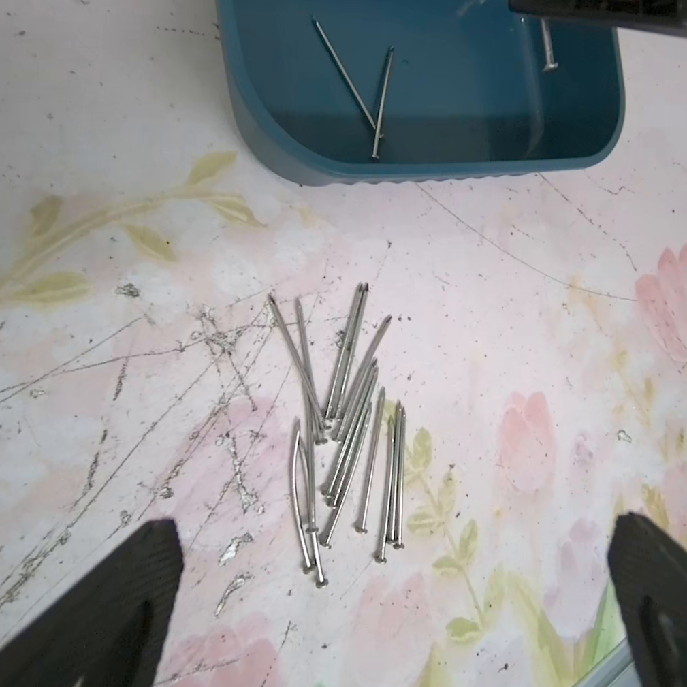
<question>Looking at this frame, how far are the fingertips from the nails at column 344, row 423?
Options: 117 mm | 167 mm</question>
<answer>167 mm</answer>
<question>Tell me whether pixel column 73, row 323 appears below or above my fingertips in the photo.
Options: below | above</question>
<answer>above</answer>
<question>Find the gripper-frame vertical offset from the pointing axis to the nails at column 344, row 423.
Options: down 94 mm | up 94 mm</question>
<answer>down 94 mm</answer>
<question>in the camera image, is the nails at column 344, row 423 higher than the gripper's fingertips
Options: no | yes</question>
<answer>yes</answer>
